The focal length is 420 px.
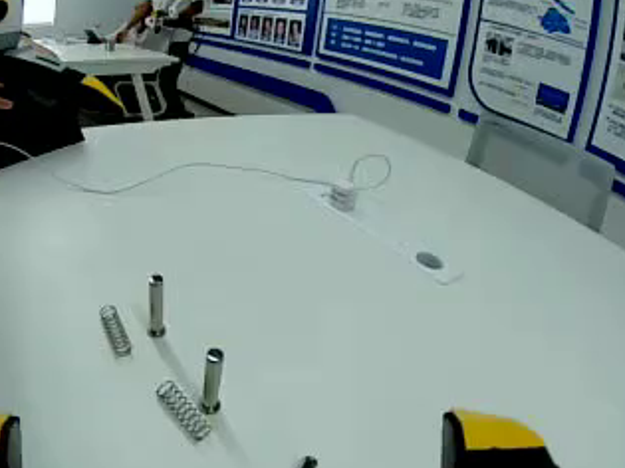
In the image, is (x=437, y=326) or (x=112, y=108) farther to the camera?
(x=437, y=326)

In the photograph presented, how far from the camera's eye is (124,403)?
0.264 meters

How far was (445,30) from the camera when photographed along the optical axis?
2.154 meters

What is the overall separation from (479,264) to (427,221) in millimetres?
131

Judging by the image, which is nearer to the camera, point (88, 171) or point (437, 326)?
point (437, 326)

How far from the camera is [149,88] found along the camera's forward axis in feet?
7.681

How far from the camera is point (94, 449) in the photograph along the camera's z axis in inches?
8.78

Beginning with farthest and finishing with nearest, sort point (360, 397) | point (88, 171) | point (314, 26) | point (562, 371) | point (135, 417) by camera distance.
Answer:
point (314, 26)
point (88, 171)
point (562, 371)
point (360, 397)
point (135, 417)

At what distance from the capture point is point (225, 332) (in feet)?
1.182

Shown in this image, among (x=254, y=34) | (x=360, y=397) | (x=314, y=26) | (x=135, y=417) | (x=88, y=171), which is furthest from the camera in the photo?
(x=254, y=34)

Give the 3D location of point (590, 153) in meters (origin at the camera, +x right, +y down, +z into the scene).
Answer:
(1.400, -0.372, 1.716)

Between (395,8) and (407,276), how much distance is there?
94.33 inches

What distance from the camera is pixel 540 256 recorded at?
25.53 inches

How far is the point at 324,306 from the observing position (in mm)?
423

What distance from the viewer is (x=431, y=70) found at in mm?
2301

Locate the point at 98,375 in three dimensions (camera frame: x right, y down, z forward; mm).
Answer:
(-161, 112, 279)

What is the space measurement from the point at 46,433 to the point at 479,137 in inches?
45.02

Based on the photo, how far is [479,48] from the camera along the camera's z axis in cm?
203.1

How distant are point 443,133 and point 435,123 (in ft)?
0.267

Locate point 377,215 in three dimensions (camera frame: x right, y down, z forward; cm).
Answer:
(10.4, -2.9, 65.4)

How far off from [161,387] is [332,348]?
158 millimetres

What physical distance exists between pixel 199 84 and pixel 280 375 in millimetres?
4568

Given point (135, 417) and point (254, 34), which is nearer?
point (135, 417)
